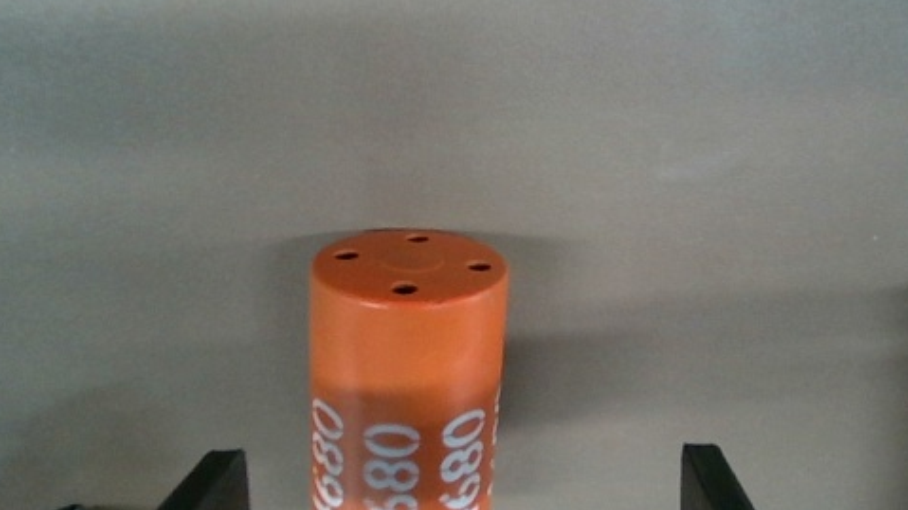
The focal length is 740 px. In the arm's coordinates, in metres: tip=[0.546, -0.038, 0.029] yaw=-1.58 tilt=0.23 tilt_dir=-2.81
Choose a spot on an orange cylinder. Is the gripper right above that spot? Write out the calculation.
Orange cylinder: at (406, 313)
Spot straight below the gripper: (469, 457)
Error right in the image ~ -0.011 m
Error up in the image ~ 0.038 m
Image right, in the arm's axes = (cos(yaw), sin(yaw)) = (cos(-1.58), sin(-1.58)) = (-0.009, -1.000)
Image up, in the arm's axes = (-sin(yaw), cos(yaw)) = (1.000, -0.009)
Move = error right * image right + error up * image up = -0.011 * (-0.009, -1.000) + 0.038 * (1.000, -0.009) = (0.038, 0.011) m
Goal = tip + move = (0.546, -0.038) + (0.038, 0.011) = (0.584, -0.027) m
Length of the move = sqrt(0.038**2 + 0.011**2) = 0.040 m
Lined up (within 0.02 m)? 0.040 >= 0.02, so no
